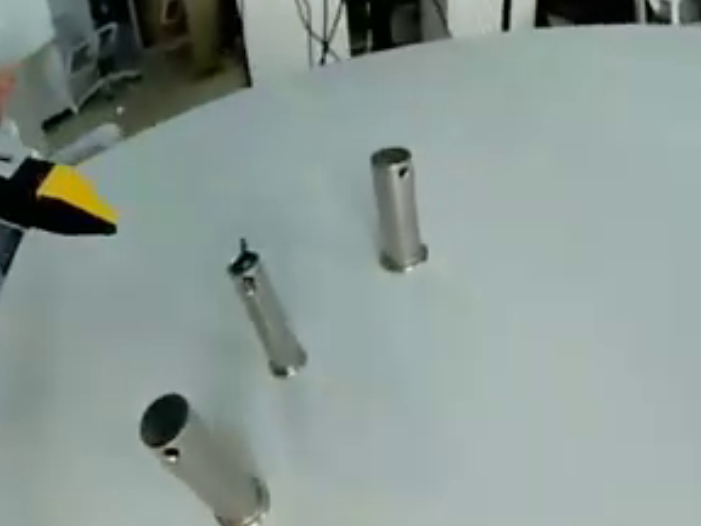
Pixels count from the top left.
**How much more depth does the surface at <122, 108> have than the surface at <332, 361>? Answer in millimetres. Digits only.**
3035

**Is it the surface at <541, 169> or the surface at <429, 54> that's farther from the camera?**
surface at <429, 54>

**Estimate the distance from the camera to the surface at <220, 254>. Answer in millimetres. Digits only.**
324

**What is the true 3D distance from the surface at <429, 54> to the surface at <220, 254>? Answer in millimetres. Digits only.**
360

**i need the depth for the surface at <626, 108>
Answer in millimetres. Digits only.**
391

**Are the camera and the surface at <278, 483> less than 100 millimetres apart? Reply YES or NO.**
NO

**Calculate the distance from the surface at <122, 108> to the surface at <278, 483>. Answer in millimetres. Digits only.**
3682

